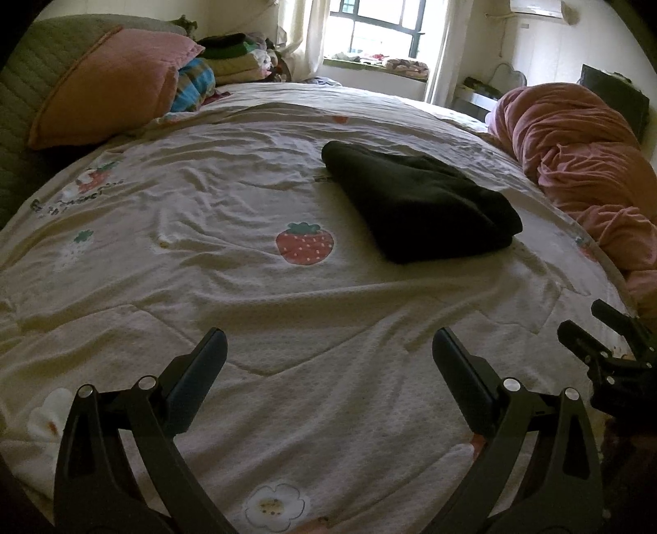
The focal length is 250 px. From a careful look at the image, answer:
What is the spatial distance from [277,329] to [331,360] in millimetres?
43

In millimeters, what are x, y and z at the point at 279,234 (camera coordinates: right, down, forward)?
(-51, -28, 258)

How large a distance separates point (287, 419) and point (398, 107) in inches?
52.54

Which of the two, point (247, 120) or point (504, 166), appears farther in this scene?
point (504, 166)

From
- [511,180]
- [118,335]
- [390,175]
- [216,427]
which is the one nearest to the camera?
[216,427]

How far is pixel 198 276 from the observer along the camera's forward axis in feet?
0.658

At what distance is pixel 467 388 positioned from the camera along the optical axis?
7.2 centimetres

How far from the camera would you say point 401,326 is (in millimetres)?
181

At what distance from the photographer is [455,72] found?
2040 mm

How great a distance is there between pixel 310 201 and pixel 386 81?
291.2 centimetres

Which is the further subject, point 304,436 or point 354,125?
point 354,125

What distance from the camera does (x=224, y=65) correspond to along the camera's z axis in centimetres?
122.8

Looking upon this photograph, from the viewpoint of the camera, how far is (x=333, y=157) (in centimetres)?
34.7

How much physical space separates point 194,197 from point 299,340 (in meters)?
0.248

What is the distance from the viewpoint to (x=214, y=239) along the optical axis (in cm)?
24.1

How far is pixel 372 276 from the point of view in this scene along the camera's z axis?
0.223 metres

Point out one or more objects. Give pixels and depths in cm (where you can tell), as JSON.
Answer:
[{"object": "dark garment", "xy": [418, 201], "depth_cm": 22.6}, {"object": "strawberry-print bedspread", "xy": [246, 311], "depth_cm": 17.6}, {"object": "pink pillow", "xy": [110, 82]}]

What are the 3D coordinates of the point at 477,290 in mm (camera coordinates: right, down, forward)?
(147, 28, 218)
